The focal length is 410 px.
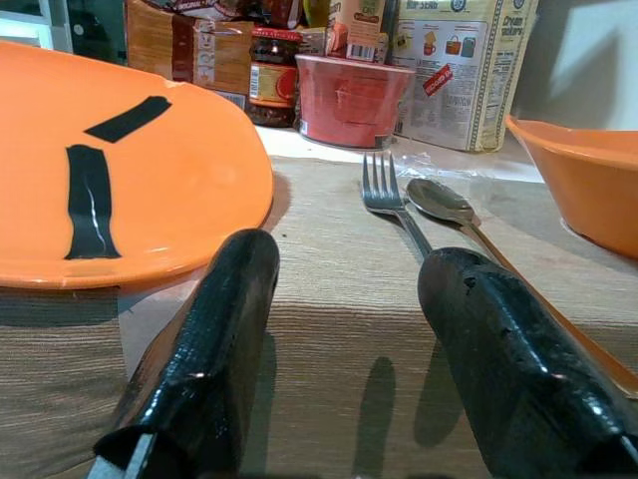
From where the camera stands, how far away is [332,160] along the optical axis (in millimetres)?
365

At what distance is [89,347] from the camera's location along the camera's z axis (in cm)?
14.7

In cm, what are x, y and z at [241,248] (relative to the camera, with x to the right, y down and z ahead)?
(-1.7, 0.3, 8.7)

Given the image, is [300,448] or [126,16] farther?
[126,16]

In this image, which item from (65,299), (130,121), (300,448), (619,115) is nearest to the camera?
(65,299)

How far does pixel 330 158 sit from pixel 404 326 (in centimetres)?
26.2

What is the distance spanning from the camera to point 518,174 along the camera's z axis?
1.353 ft

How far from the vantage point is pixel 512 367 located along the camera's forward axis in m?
0.063

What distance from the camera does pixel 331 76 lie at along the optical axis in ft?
1.322

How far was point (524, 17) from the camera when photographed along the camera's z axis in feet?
1.466

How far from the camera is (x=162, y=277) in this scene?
14.7cm

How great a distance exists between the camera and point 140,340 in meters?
0.149

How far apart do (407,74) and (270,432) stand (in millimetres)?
363

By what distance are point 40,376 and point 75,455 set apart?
43 millimetres

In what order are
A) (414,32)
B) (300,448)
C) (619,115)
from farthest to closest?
(414,32)
(619,115)
(300,448)

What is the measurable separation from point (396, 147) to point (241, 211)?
0.330m

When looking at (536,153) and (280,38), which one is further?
(280,38)

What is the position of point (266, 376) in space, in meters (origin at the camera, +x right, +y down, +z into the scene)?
(-0.021, 0.057, 0.162)

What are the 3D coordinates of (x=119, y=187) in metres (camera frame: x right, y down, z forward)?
(-0.091, -0.022, 0.181)

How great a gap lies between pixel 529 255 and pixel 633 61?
340mm

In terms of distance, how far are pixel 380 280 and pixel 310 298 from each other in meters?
0.035

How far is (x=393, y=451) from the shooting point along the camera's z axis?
195 mm

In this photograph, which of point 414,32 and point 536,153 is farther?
point 414,32
